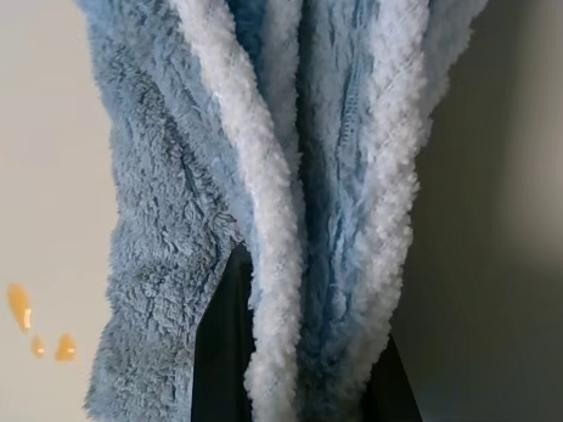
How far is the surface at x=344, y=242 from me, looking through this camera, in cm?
approximately 9.6 cm

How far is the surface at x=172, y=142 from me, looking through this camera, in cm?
approximately 12.3 cm

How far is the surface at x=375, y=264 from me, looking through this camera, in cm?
approximately 9.4 cm

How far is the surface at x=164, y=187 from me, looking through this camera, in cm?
approximately 12.5 cm

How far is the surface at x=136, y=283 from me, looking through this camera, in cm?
approximately 13.1 cm

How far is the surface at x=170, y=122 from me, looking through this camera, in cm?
approximately 12.3 cm

